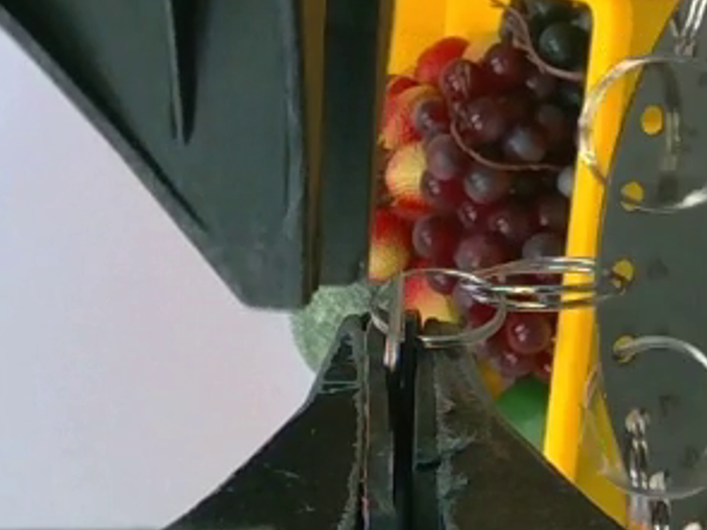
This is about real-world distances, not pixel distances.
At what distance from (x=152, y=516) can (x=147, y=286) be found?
19.0cm

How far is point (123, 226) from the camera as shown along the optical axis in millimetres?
901

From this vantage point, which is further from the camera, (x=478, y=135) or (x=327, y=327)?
(x=327, y=327)

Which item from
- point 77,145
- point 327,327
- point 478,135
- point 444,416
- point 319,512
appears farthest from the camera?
point 77,145

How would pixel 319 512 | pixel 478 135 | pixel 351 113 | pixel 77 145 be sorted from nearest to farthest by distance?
pixel 319 512, pixel 351 113, pixel 478 135, pixel 77 145

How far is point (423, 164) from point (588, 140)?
0.107 meters

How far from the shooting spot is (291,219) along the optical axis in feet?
0.597

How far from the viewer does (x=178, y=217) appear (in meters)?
0.185

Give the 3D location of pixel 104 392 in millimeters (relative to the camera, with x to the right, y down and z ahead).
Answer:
(-197, 100, 844)

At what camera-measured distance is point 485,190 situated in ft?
1.463

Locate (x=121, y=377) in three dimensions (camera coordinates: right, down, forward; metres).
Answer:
(-0.186, 0.090, 0.853)

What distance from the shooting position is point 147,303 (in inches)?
34.75

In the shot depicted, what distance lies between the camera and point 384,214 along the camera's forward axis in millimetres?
527

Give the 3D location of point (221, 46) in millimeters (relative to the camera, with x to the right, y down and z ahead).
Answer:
(-23, -38, 179)

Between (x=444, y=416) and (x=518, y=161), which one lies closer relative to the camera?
(x=444, y=416)

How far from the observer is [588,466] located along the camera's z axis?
19.30 inches

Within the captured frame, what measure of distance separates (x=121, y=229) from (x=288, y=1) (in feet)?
2.468

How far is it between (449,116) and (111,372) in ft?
1.541

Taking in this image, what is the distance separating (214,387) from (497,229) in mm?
469

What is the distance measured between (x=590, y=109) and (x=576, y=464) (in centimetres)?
17.2

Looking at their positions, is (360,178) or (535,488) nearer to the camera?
(535,488)

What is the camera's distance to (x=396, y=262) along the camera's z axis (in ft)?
1.700

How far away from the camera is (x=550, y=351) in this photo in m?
0.473
